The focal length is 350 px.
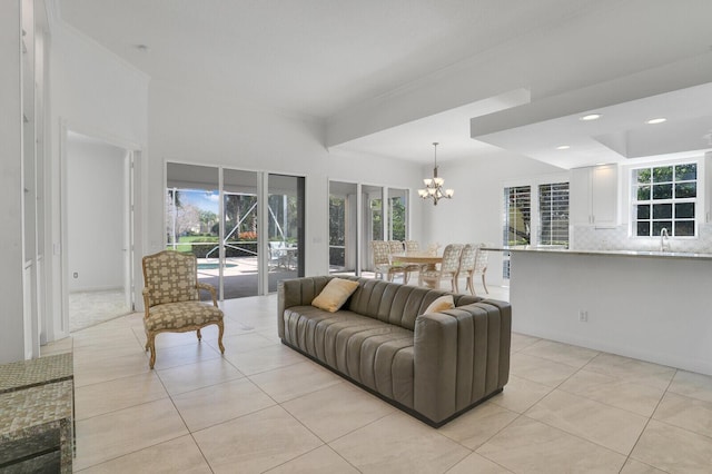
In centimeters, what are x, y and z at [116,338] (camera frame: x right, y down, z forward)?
(-269, 114, 398)

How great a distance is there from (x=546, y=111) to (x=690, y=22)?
1.25 metres

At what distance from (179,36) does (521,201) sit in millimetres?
6637

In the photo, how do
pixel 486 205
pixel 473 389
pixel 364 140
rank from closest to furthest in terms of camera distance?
pixel 473 389 → pixel 364 140 → pixel 486 205

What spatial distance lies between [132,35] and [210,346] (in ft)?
11.8

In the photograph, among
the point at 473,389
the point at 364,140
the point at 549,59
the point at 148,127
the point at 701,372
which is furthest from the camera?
the point at 364,140

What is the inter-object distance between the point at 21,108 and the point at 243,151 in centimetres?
447

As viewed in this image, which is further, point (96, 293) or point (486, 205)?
point (486, 205)

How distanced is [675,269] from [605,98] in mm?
1722

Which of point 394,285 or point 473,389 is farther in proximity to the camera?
point 394,285

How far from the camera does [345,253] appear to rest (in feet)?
26.5

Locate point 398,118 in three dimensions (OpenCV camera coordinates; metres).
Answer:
(0.67, -1.86, 5.56)

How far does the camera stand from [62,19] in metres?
3.78

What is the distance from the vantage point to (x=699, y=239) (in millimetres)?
5168

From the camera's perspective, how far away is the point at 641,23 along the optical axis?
325 cm

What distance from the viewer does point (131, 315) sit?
5043 mm

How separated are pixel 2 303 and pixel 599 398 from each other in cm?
376

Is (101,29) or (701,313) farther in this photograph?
(101,29)

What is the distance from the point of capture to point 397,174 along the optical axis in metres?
8.79

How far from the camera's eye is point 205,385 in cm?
283

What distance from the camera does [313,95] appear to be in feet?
18.9

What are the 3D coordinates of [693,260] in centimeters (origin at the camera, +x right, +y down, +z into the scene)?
(295, 21, 310)

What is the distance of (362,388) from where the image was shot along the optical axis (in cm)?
277
